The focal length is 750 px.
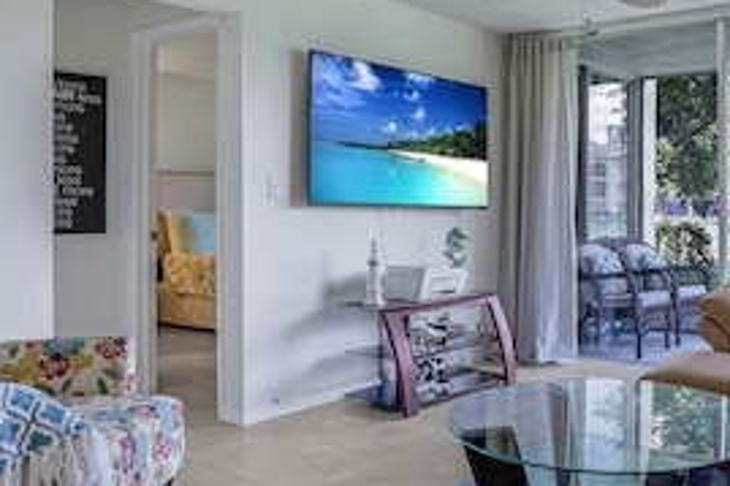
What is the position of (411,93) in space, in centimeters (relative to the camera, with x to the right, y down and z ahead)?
(31, -92, 464)

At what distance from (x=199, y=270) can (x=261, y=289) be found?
2775 millimetres

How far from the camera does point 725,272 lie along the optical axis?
4590mm

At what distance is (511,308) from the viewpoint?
17.8 feet

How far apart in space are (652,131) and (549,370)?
1947 mm

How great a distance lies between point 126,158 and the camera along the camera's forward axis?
471 cm

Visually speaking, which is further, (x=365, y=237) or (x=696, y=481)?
(x=365, y=237)

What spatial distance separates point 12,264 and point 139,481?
4.19 ft

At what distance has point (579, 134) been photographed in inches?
213

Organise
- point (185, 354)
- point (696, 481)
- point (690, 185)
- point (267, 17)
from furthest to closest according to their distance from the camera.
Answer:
1. point (185, 354)
2. point (690, 185)
3. point (267, 17)
4. point (696, 481)

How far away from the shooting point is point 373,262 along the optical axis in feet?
14.2

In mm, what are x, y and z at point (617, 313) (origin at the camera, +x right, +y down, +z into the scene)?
(1874, 525, 5301)

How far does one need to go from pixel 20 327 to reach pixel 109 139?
1603mm

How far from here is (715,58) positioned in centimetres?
492

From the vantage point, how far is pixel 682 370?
280cm

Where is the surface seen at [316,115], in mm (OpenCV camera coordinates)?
(-221, -693, 4198)

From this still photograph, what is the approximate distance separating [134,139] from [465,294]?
6.85 ft

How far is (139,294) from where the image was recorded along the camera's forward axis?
4783mm

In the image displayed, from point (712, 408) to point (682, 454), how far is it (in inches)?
21.1

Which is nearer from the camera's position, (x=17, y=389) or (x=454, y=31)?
(x=17, y=389)

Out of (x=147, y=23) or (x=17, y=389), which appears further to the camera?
(x=147, y=23)

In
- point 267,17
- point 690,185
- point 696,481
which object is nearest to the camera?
point 696,481

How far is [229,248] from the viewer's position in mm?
4090
